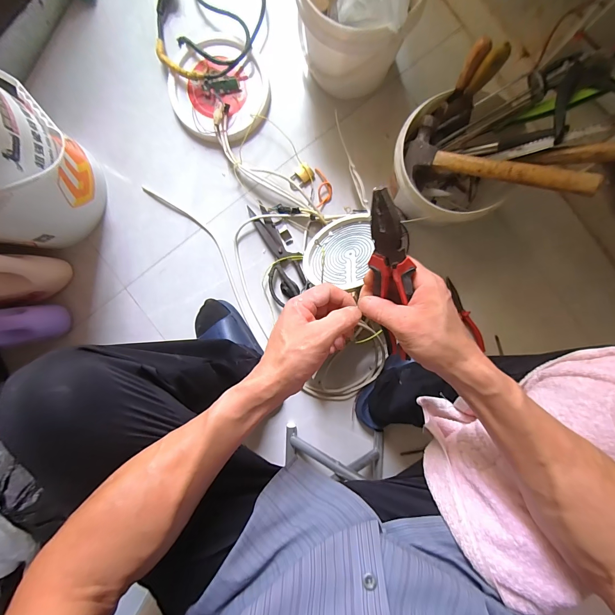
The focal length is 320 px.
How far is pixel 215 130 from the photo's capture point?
2.307ft

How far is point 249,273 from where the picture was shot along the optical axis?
749 millimetres

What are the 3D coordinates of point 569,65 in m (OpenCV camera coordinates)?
(0.422, -0.389, 0.508)

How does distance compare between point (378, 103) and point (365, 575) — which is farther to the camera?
point (378, 103)

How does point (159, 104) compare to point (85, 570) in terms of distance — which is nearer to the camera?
point (85, 570)

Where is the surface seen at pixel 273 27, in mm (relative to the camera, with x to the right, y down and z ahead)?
(-82, -672, 756)

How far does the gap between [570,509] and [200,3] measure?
107.4cm

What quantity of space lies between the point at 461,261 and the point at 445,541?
1.808ft

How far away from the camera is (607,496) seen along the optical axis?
0.868 ft

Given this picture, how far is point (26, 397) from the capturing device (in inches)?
11.07

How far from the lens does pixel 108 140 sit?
73.8 cm

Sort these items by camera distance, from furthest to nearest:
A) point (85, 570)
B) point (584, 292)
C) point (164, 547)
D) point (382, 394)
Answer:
point (584, 292)
point (382, 394)
point (164, 547)
point (85, 570)

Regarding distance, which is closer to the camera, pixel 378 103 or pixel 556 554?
pixel 556 554

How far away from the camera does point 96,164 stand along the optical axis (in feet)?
2.422

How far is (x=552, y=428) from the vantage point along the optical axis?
286 mm

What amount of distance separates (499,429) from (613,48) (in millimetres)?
662

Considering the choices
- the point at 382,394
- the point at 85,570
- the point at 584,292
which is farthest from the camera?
the point at 584,292

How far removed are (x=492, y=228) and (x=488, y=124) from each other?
0.750 feet

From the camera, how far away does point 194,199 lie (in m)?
0.741

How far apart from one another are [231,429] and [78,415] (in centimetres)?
14.2

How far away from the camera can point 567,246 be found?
721mm

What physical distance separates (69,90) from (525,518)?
1139 millimetres

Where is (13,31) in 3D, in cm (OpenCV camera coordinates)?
(-63.0, -59.2, 67.7)
